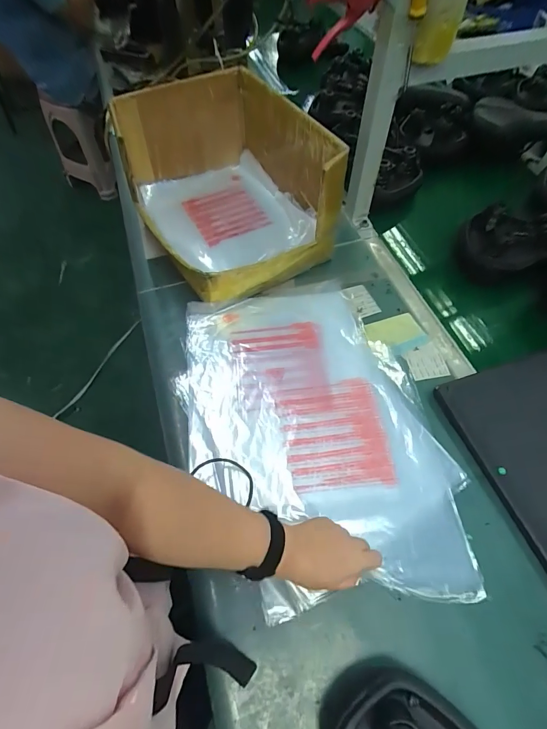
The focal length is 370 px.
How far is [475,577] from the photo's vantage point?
0.472 metres

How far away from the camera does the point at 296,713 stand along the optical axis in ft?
1.344

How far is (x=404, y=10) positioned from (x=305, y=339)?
1.728 ft

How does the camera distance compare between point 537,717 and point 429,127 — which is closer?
point 537,717

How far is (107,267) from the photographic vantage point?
1808mm

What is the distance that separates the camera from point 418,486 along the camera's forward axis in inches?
21.01

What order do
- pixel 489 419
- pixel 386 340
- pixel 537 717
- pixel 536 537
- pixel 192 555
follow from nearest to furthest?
1. pixel 192 555
2. pixel 537 717
3. pixel 536 537
4. pixel 489 419
5. pixel 386 340

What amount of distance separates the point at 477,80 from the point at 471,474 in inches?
42.98

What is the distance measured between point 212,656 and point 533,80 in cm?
150.1

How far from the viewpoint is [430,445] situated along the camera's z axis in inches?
22.46

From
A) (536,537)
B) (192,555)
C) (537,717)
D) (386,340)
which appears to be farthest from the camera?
(386,340)

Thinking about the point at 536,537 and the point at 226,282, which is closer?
the point at 536,537

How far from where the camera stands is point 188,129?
0.856 m

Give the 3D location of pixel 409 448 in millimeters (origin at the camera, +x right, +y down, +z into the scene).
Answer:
(211, 131, 567)

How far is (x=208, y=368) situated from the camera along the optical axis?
2.131 feet

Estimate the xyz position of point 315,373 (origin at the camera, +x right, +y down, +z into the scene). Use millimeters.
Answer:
(73, 15, 635)

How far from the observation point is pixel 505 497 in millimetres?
524

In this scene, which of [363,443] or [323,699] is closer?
[323,699]

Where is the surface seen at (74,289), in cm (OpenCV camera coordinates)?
(-104.9, -39.5, 192.2)

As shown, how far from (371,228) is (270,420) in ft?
1.681

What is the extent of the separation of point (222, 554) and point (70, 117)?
185.2 centimetres

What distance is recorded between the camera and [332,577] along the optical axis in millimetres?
429

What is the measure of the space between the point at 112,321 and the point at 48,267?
48.5 cm
